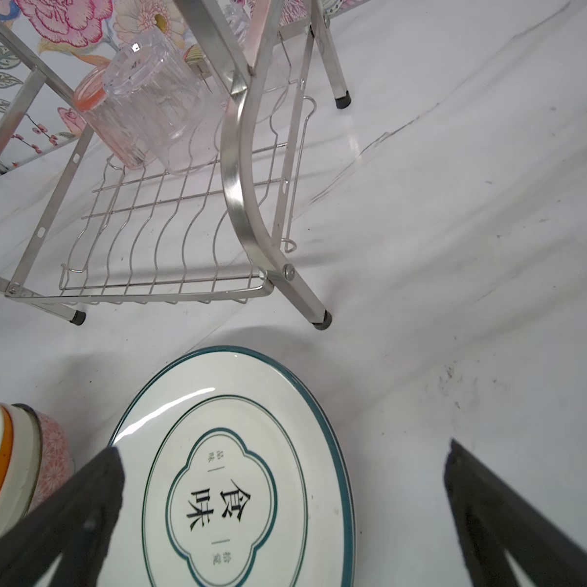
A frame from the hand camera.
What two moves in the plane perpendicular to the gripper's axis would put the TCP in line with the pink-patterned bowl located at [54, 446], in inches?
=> Left: 7.4 inches, down: 6.2 inches
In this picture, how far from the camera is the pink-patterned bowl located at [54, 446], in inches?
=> Approximately 10.9 inches
